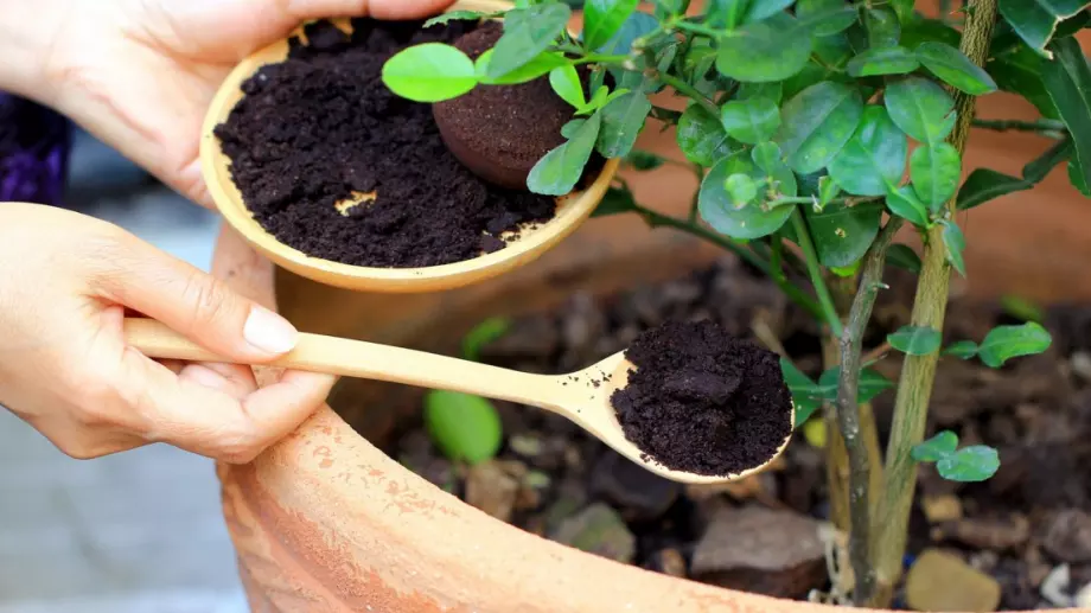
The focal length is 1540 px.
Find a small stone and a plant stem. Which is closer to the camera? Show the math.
Small stone: at (761, 553), depth ≈ 67.1 cm
Plant stem: at (852, 413), depth ≈ 55.4 cm
Comparison: 55.4 < 67.1
Closer: plant stem
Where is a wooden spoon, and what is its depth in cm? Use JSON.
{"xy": [452, 376], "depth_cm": 56.0}
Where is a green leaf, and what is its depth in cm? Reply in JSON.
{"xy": [1008, 184], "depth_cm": 55.0}
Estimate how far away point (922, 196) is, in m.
0.480
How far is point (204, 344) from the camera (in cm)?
54.8
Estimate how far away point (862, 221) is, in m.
0.514
